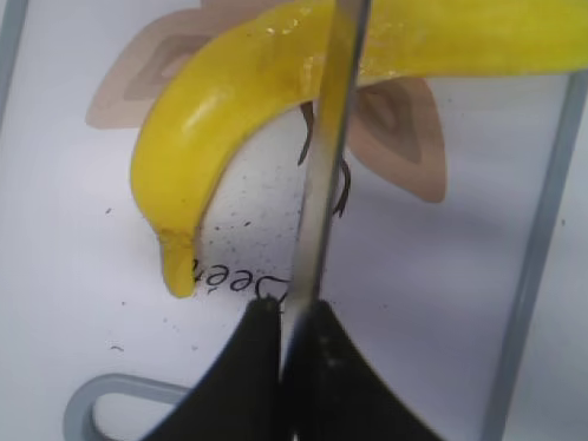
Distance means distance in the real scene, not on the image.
- spatial distance pixel x=82, y=14 to pixel x=526, y=173: 18.0cm
- spatial distance pixel x=223, y=38 to pixel x=270, y=327: 11.7cm
- spatial distance pixel x=268, y=96 to pixel x=259, y=223: 5.4cm
- pixel x=268, y=96 distance from lens: 19.1cm
- pixel x=526, y=173 camera depth: 22.7cm
- depth at pixel x=520, y=409: 24.3cm
- depth to pixel x=82, y=14: 21.3cm
